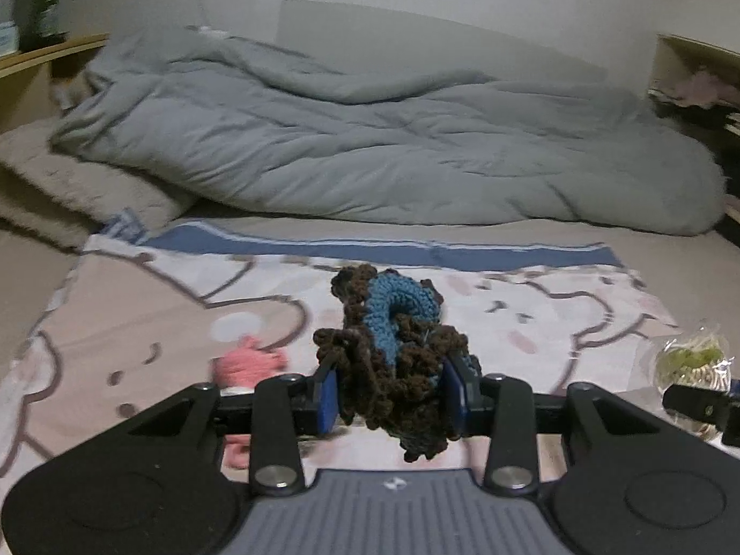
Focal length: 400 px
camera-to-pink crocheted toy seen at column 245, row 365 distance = 36.8 centimeters
